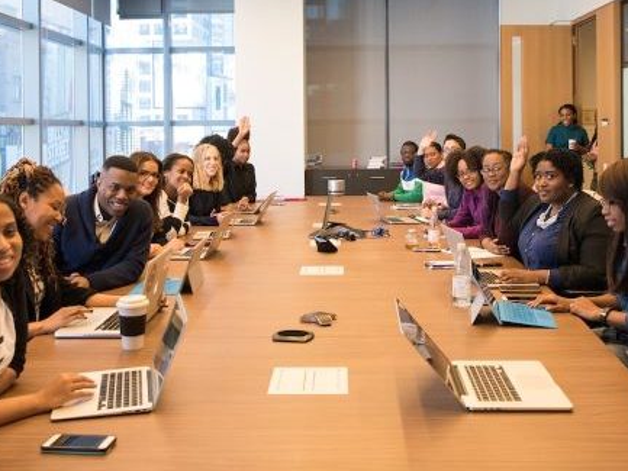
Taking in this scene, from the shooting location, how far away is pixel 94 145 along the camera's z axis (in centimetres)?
1134

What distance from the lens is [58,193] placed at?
9.68 ft

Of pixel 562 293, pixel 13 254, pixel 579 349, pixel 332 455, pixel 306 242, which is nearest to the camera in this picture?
pixel 332 455

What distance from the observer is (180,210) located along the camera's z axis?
18.5ft

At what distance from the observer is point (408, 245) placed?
4.68 meters

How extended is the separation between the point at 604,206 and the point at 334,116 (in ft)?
28.0

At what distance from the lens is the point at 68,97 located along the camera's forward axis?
34.0 ft

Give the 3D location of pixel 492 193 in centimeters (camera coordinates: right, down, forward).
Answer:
(108, -25, 544)

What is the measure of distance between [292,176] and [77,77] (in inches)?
109

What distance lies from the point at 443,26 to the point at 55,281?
8981 mm

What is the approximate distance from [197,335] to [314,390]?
2.25 feet

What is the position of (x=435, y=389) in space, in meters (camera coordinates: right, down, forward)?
(0.27, 0.34, 2.01)

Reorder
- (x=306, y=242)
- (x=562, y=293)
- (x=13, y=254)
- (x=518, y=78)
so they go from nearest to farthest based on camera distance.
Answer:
(x=13, y=254) < (x=562, y=293) < (x=306, y=242) < (x=518, y=78)

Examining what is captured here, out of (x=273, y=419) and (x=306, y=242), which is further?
(x=306, y=242)

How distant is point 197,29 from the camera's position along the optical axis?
11.8m

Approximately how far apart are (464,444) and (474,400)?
9.4 inches

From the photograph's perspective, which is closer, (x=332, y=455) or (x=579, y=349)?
(x=332, y=455)

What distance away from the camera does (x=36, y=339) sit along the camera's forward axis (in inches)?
103

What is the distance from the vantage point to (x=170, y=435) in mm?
1753

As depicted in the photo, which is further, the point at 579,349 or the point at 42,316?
the point at 42,316

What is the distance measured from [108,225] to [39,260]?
0.82 m

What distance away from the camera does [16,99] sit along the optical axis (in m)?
8.63

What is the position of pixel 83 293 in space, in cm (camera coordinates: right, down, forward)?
(-79, 20, 313)
